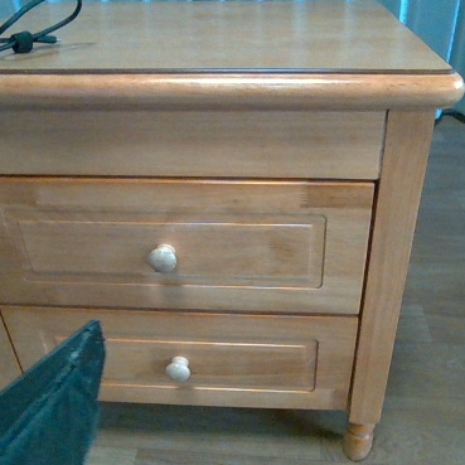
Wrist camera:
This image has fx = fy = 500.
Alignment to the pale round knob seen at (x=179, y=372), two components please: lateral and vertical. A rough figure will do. The planar move that aligns the end effector with the pale round knob seen at (x=179, y=372) is 3 inches left and 13 inches down.
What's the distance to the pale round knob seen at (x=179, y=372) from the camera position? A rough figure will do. Looking through the camera, the pale round knob seen at (x=179, y=372) is about 20 inches away.
